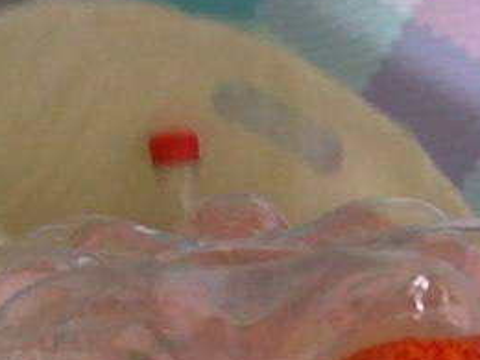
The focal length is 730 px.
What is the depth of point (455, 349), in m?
0.06
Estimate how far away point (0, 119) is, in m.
0.35
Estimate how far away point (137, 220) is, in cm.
47.1
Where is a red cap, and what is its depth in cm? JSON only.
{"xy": [170, 146], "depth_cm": 43.3}
